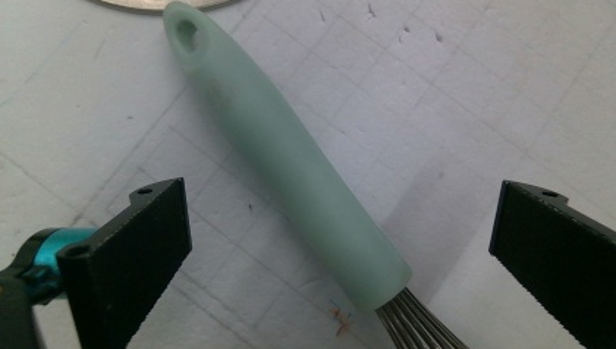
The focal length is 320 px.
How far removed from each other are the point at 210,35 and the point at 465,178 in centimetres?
10.9

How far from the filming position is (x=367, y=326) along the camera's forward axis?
11.9 cm

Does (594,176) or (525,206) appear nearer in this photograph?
(525,206)

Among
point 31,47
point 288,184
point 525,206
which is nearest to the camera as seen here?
point 525,206

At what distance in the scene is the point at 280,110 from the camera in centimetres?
10.8

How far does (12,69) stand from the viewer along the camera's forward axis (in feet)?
0.406

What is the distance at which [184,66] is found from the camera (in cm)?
11.5

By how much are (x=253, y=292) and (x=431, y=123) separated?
0.096 m

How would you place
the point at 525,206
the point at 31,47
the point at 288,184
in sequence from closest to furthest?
the point at 525,206 < the point at 288,184 < the point at 31,47

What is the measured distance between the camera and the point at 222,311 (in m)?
0.117

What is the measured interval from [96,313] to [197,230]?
0.064m

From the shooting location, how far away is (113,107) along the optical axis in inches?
4.87

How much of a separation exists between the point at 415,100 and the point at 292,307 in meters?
0.094

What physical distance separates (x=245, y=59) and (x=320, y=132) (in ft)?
0.127

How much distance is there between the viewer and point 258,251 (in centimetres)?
12.0

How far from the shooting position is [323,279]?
4.72 inches

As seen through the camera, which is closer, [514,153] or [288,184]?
[288,184]

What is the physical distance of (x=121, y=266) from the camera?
0.063 meters

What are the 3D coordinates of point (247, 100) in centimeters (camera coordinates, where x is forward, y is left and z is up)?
(10.5, 2.0, 2.4)

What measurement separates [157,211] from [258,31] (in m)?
0.087

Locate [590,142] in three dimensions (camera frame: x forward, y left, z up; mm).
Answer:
(130, -116, 13)

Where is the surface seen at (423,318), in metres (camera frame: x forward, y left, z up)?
(0.117, -0.042, -0.053)
